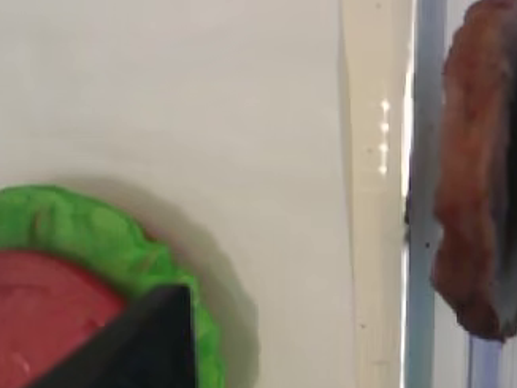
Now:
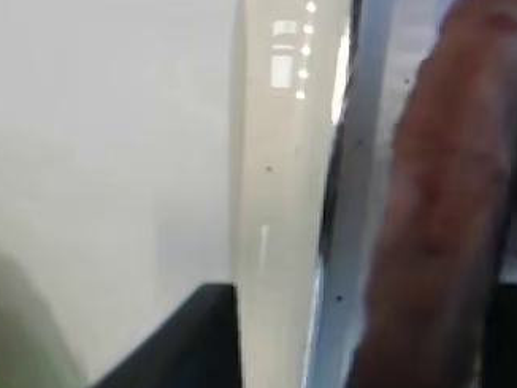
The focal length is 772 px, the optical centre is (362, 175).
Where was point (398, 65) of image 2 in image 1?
hidden
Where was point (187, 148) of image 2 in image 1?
[314, 140]
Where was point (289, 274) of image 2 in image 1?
[388, 225]
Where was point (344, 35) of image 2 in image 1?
[413, 54]
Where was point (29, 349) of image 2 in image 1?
[216, 290]
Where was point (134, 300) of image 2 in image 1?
[284, 250]
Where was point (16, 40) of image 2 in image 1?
[203, 79]
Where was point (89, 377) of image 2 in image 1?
[256, 309]
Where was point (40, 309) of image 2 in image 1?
[222, 261]
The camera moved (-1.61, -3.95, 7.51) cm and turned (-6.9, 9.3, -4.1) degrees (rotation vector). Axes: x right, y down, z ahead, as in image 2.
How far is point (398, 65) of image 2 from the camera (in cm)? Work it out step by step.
In image 1: hidden, so can't triangulate
Estimated depth ≈ 17.7 cm
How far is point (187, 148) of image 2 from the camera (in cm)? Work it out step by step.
In image 1: (314, 140)
Lens distortion: small
Without the rotation = (314, 140) rotated by (6.9, -9.3, 4.1) degrees = (190, 36)
Shift in y = 36 - 148 = -112 px
Pixels from centre = 36 - 175 = -139 px
Depth = (focal length * move down - pixels from centre * move ahead) / shift = (772 * (-3.95) - (-139) * 7.51) / (-112) = (-3049.4 - (-1043.89)) / (-112) = -2005.51 / (-112) = 17.9 cm
